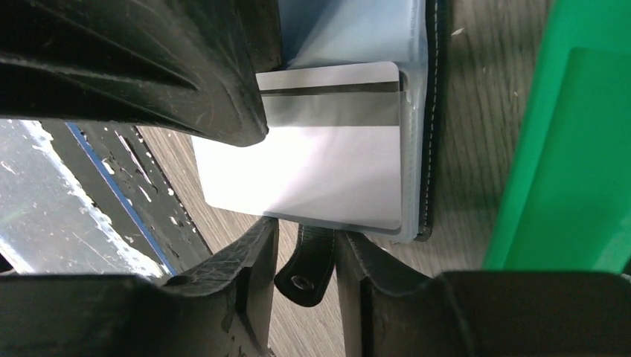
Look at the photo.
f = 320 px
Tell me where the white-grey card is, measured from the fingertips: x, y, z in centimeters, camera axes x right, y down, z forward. (0.5, -2.0, -3.4)
